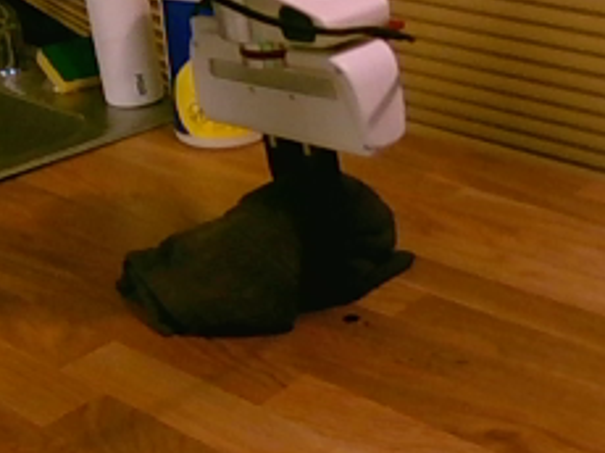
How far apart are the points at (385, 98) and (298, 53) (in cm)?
6.5
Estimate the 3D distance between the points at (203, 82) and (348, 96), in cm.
17.0
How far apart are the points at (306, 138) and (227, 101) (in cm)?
8.8
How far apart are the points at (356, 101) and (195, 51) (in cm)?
17.9
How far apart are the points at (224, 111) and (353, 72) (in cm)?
16.5
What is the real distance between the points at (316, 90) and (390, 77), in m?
0.06
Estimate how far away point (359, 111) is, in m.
0.69
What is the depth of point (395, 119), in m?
0.71
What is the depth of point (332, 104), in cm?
71.2
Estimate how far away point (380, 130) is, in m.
0.70
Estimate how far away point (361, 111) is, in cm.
69.0
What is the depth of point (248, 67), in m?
0.76
